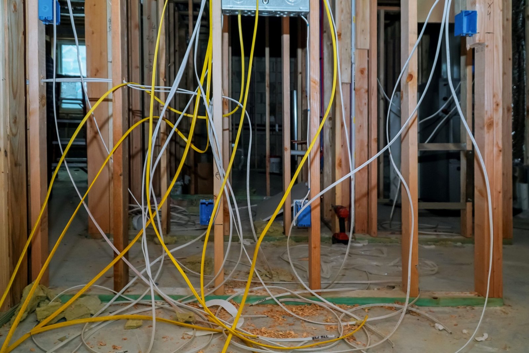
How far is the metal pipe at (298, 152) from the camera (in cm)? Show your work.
Edge pixels: (290, 152), (305, 153)
Physical span ≈ 10.8 cm
Apparent span = sqrt((305 - 290)^2 + (153 - 152)^2) = 15 px
Focal length ≈ 430 px
Depth = focal length * physical span / apparent span = 430 * 10.8 / 15 = 309.6 cm
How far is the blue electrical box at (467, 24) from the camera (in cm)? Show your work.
Edge pixels: (465, 10), (465, 36)
Physical span ≈ 9.7 cm
Apparent span = 36 - 10 = 26 px
Depth = focal length * physical span / apparent span = 430 * 9.7 / 26 = 160.4 cm
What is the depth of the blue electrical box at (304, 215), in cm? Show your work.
Edge pixels: (302, 199), (302, 227)
Physical span ≈ 11.1 cm
Apparent span = 227 - 199 = 28 px
Depth = focal length * physical span / apparent span = 430 * 11.1 / 28 = 170.5 cm
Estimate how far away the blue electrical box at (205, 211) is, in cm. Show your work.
Edge pixels: (207, 200), (206, 225)
Physical span ≈ 11.1 cm
Apparent span = sqrt((207 - 206)^2 + (225 - 200)^2) = 25 px
Depth = focal length * physical span / apparent span = 430 * 11.1 / 25 = 190.9 cm
